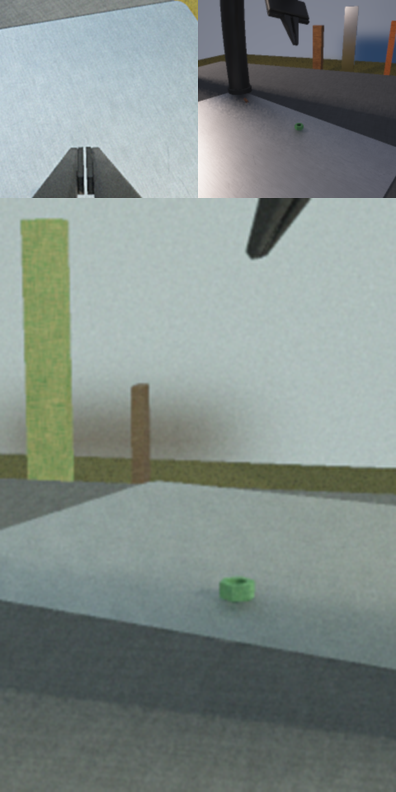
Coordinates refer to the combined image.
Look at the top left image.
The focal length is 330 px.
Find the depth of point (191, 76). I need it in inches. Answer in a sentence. The distance between the lens and point (191, 76) is 17.9 in.
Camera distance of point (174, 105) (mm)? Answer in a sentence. The estimated depth of point (174, 105) from the camera is 422 mm.
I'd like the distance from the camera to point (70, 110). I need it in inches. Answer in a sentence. The camera is separated from point (70, 110) by 15.0 in.
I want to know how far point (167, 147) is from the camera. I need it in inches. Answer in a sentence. Point (167, 147) lies at roughly 15.3 in from the camera.
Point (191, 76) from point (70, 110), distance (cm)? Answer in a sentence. The real-world distance between point (191, 76) and point (70, 110) is approximately 17.8 cm.
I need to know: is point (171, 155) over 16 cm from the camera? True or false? true
